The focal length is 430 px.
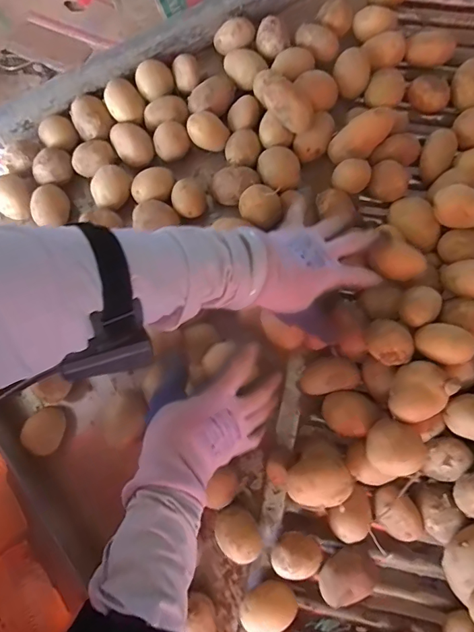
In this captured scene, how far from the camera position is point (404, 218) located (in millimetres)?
494

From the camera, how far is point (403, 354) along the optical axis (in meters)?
0.42

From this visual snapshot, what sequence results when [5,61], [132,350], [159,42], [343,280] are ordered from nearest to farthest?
1. [132,350]
2. [343,280]
3. [159,42]
4. [5,61]

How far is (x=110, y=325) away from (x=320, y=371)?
25.8 cm

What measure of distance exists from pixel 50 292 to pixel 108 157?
0.35 m

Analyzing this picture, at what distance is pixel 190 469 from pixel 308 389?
0.544 ft

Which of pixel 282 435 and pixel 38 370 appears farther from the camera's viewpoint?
pixel 282 435

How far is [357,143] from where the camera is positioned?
1.659 feet

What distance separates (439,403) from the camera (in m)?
0.40

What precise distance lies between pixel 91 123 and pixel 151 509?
0.45m

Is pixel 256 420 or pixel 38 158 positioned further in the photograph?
pixel 38 158

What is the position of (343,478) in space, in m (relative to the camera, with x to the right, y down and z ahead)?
(0.101, 0.154, 0.408)

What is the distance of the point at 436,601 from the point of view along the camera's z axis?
0.44 meters

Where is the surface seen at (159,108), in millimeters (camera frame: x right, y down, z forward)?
(-97, -260, 541)

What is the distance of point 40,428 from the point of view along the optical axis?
0.47m

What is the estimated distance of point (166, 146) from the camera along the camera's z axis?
52.8 cm

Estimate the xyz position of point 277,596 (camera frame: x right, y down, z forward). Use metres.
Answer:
(0.041, 0.280, 0.431)

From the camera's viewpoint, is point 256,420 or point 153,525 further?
point 256,420

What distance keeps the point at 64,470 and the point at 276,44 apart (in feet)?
1.87

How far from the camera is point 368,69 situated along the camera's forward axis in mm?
528

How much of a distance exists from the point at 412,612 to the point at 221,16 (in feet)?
2.39

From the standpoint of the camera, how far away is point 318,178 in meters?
0.55

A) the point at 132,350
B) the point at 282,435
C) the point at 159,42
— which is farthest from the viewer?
the point at 159,42
